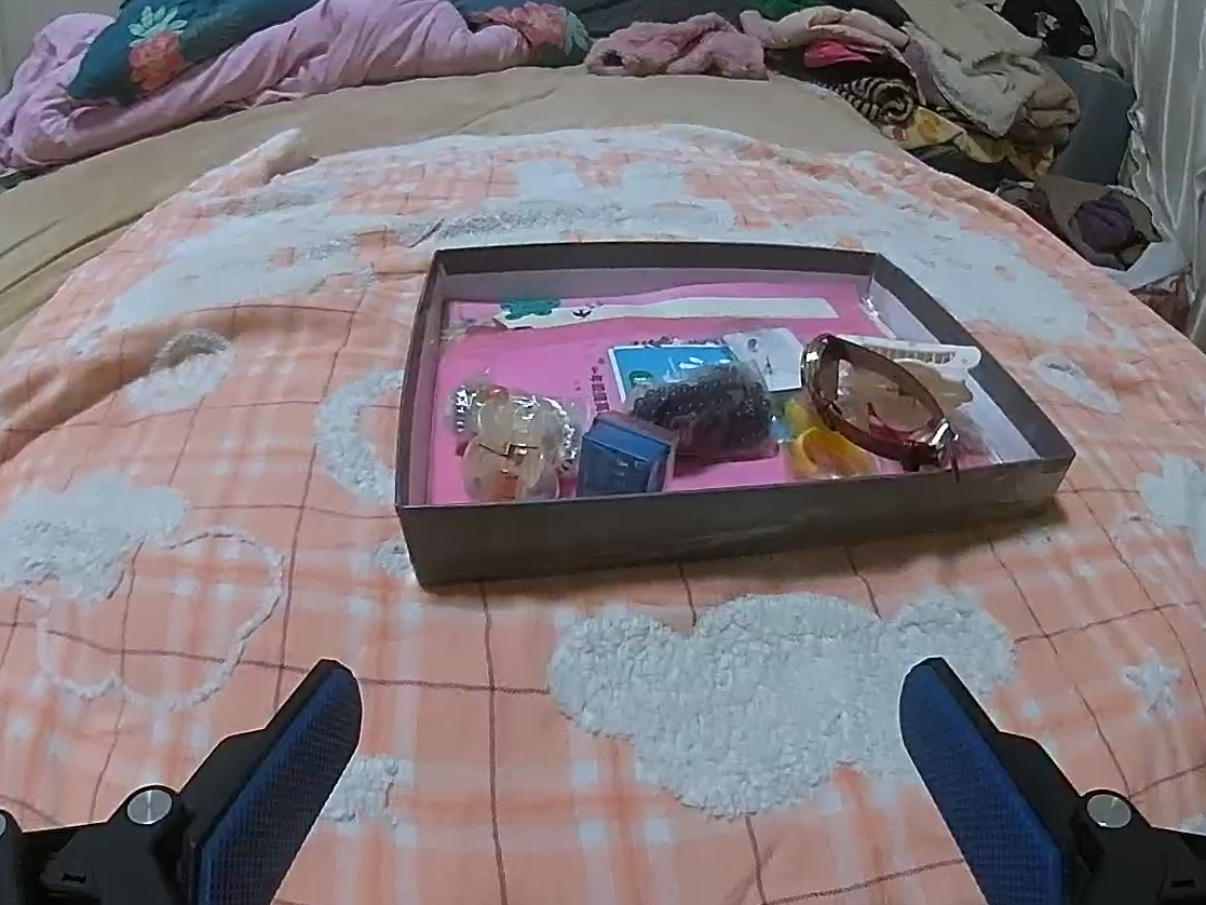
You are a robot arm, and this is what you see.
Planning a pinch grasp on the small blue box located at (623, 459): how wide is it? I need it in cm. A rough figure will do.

3 cm.

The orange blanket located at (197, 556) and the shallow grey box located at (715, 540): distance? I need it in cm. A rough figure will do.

21 cm.

